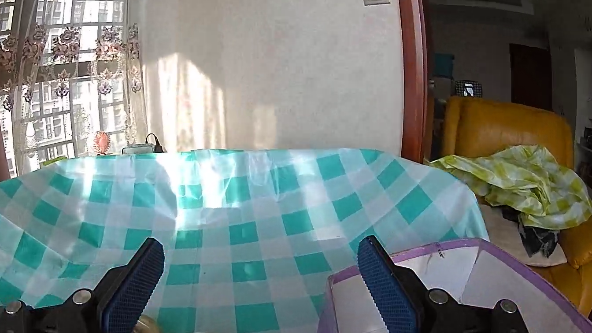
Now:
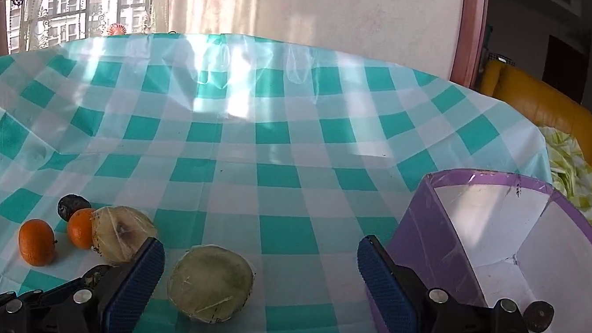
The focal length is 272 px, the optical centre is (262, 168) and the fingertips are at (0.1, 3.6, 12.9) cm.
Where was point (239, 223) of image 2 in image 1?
[220, 313]
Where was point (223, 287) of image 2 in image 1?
out of view
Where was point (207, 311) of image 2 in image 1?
out of view
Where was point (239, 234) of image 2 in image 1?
[220, 322]
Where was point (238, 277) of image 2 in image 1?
out of view
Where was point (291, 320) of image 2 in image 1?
out of view
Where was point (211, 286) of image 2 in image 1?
out of view
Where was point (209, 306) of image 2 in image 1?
out of view
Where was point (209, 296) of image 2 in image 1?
out of view
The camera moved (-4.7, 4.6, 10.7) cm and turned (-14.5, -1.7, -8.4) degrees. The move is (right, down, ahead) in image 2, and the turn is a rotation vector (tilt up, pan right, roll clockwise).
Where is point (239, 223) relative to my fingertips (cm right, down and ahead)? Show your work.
Same point in image 1: (220, 313)
Lens distortion: too large to triangulate
Depth by eye ≈ 27.9 cm
Right of the camera = (x − centre x) × depth ÷ focal length = (239 − 262) × 27.9 ÷ 272 = -2.4 cm
Down from the camera = (y − centre y) × depth ÷ focal length = (223 − 168) × 27.9 ÷ 272 = 5.6 cm
Offset = (right, down, depth) − fingertips = (-2.4, 5.6, 27.9) − (0.1, 3.6, 12.9) = (-2.5, 2.0, 15.0) cm
If I closed now, would that point be between the fingertips? no
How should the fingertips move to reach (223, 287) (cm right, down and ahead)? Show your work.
Same point in image 1: out of view, so can't triangulate
Depth by eye ≈ 17.4 cm
Right of the camera ≈ -2.7 cm
Down from the camera ≈ 8.2 cm
Offset = (right, down, depth) − fingertips = (-2.7, 8.2, 17.4) − (0.1, 3.6, 12.9) = (-2.8, 4.6, 4.5) cm
If I closed now, would that point be between the fingertips? no
